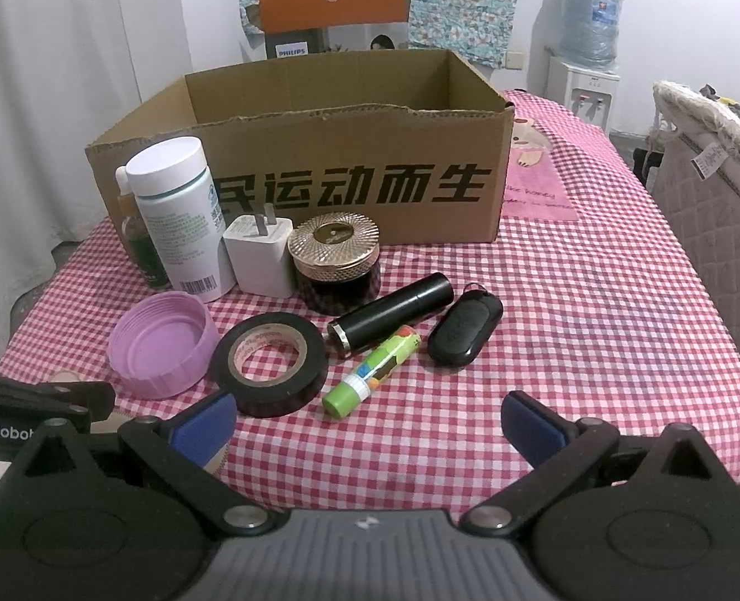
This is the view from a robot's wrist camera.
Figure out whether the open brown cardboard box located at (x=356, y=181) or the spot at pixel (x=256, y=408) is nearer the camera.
The spot at pixel (x=256, y=408)
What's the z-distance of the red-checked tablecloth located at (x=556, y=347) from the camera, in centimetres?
21.4 cm
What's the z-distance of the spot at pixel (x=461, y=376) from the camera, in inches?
8.1 in
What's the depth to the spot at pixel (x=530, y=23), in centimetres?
143.7 cm
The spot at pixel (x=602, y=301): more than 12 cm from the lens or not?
Yes
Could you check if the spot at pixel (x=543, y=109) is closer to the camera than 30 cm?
No
